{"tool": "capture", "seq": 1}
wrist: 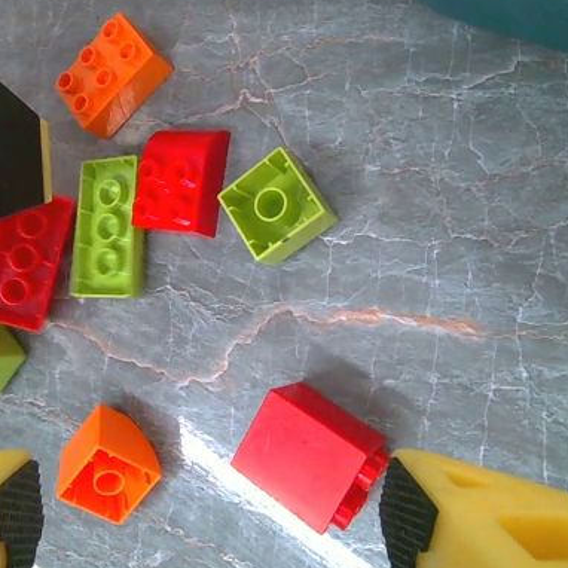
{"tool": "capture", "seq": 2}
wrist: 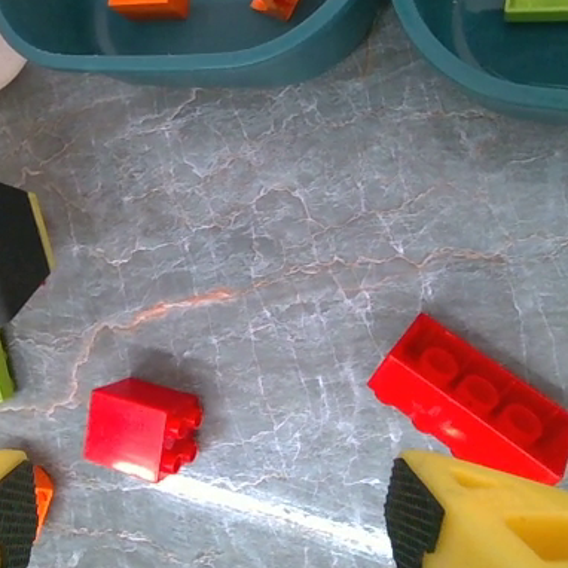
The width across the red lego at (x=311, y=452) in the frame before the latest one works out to 4.5 centimetres.
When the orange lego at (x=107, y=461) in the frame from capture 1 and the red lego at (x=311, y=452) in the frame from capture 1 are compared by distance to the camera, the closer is the red lego.
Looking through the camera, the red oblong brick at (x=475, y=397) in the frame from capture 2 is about 19.5 centimetres away.
